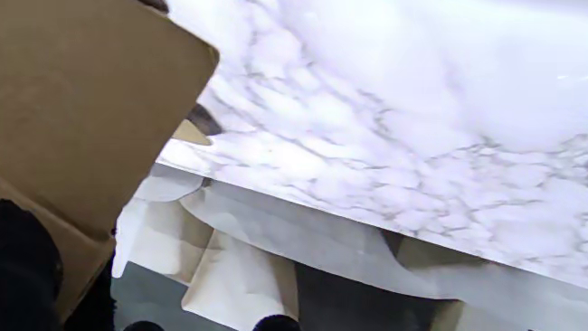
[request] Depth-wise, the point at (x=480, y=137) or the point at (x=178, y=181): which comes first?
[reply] point at (x=480, y=137)
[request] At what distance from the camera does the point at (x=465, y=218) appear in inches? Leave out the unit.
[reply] 17.6
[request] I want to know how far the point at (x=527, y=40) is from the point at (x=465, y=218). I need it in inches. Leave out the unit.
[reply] 10.0
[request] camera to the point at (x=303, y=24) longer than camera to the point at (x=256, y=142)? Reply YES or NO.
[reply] NO
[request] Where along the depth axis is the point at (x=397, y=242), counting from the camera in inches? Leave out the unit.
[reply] 34.4
